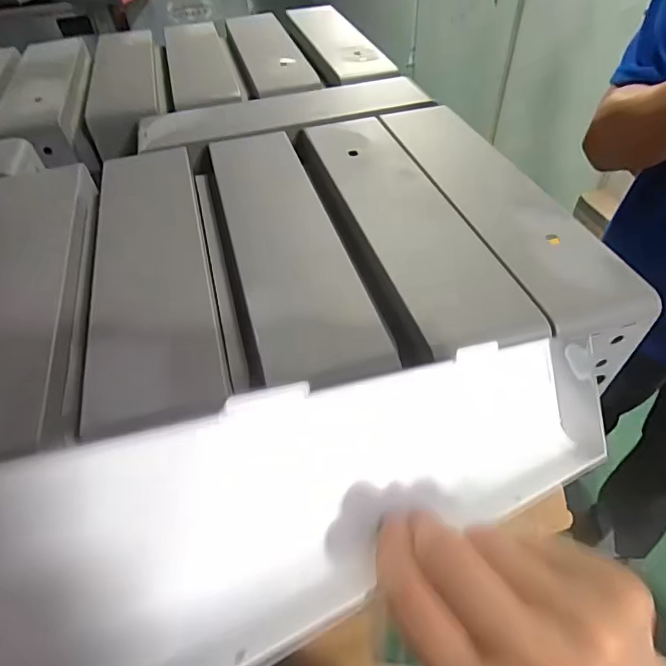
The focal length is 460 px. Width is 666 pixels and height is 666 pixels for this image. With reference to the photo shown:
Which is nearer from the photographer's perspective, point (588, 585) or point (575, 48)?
point (588, 585)

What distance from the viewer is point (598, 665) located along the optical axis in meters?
0.13

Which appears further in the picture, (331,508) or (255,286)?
(255,286)

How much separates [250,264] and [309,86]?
0.48m

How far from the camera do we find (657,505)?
41.59 inches

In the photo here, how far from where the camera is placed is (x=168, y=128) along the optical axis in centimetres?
68.4

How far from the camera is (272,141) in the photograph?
62.1cm

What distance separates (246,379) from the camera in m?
0.39

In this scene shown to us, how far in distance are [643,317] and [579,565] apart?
1.143 feet

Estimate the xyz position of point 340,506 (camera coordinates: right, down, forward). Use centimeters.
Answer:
(0.3, 7.4, 19.4)

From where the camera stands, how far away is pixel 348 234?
20.45 inches

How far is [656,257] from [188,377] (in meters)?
0.74

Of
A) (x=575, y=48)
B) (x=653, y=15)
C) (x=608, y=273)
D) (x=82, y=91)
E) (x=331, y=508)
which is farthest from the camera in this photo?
(x=575, y=48)

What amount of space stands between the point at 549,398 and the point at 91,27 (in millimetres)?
2289

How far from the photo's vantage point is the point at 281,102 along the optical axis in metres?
0.74

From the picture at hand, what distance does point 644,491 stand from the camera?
1077 mm

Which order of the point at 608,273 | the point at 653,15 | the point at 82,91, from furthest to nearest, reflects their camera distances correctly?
the point at 82,91 > the point at 653,15 > the point at 608,273

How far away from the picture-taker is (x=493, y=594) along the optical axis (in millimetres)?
146

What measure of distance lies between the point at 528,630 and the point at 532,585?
0.01 metres

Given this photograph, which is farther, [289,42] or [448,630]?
[289,42]

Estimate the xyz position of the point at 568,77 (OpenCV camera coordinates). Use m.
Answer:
(1.038, -1.123, 2.009)

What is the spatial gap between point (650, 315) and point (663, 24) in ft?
1.34

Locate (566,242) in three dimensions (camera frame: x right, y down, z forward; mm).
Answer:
(235, -91, 459)
